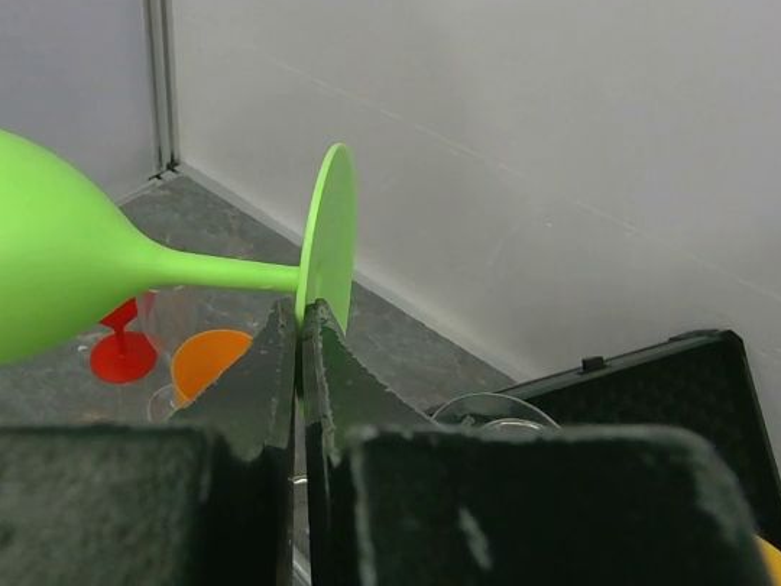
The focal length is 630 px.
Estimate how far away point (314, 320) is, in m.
0.127
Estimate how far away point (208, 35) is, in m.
0.868
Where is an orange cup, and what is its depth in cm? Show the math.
Location: (214, 347)
Edges: (174, 384), (232, 330)
Apparent size = sqrt((232 - 174)^2 + (384 - 330)^2) = 79 px
Actual size ≈ 6.8 cm
Distance from the camera = focal length * actual size / apparent size = 630 * 6.8 / 79 = 54.2 cm
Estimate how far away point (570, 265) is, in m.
0.666
